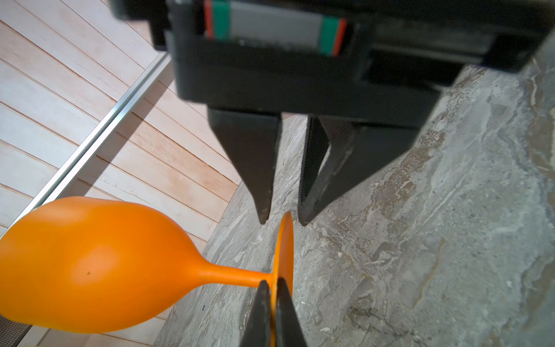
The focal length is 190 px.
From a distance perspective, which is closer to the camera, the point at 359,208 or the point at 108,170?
the point at 359,208

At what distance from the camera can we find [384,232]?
0.733 feet

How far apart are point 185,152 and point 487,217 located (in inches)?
24.92

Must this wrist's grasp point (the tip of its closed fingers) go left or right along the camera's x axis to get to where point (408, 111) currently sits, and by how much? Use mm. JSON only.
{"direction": "right", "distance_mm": 36}

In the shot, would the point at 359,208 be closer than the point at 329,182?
No

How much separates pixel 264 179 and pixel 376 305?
0.197 metres

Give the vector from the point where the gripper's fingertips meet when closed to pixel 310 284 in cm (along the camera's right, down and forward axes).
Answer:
(4.9, 8.2, 16.2)

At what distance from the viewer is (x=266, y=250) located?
355 mm

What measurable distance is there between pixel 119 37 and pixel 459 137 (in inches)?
29.24

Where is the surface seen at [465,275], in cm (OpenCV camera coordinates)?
(15.8, 7.5, 15.8)

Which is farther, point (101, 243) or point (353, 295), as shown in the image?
point (353, 295)

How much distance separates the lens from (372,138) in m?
0.059

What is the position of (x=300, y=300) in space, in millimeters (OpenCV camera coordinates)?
(36, 151, 256)

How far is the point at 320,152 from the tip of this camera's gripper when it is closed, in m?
0.070

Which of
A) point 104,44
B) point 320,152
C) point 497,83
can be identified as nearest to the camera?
point 320,152

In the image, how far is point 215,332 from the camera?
1.127 feet

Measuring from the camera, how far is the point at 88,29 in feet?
1.573

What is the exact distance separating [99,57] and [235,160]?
2.178ft

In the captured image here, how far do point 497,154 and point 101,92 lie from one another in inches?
29.24

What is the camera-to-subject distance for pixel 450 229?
0.181m

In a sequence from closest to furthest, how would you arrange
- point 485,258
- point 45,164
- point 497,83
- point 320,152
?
point 320,152 < point 485,258 < point 497,83 < point 45,164

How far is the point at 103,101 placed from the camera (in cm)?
49.8

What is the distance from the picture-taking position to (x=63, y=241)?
83mm

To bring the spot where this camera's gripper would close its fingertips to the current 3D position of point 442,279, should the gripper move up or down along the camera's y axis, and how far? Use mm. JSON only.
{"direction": "down", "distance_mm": 32}

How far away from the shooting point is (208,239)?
59.0cm

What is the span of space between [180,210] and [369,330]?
1.806 feet

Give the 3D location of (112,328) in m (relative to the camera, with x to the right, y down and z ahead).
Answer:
(-0.074, 0.066, 0.090)
